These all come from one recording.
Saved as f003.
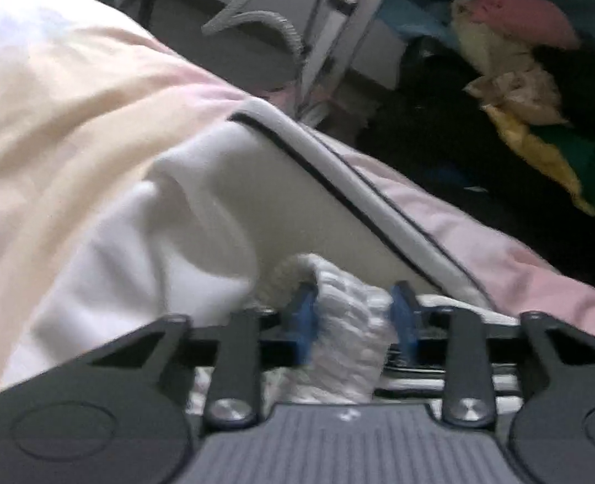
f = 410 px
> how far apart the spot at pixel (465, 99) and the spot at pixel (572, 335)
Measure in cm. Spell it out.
Eighty-one centimetres
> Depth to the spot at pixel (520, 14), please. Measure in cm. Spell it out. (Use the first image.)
Seventy-five centimetres
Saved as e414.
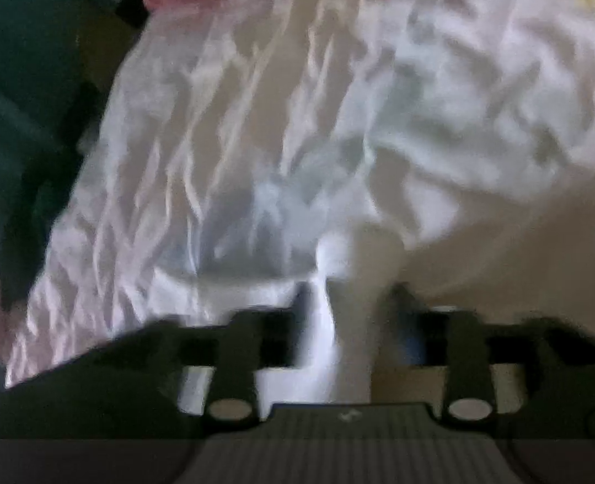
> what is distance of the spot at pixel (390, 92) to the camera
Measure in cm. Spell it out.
Twenty-seven centimetres
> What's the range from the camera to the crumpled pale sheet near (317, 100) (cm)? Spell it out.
Thirty-three centimetres
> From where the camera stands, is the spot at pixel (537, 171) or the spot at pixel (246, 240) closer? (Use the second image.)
The spot at pixel (537, 171)
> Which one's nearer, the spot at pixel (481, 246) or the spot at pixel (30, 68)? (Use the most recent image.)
The spot at pixel (481, 246)
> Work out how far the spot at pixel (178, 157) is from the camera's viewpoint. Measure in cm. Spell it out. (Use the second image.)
Forty-three centimetres
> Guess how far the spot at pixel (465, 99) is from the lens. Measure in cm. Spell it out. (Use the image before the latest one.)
Seventy-six centimetres
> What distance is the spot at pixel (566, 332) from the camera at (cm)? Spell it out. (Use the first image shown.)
Seven centimetres
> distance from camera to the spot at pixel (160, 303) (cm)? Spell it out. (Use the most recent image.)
Thirty-four centimetres
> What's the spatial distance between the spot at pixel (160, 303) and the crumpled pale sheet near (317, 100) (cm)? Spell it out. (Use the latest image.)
Twenty-two centimetres
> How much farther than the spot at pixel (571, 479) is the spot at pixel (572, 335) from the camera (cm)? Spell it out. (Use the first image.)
Four centimetres
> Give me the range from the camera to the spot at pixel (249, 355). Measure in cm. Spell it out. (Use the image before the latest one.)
Eight centimetres
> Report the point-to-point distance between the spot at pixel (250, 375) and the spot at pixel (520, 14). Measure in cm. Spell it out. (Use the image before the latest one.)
One hundred two centimetres
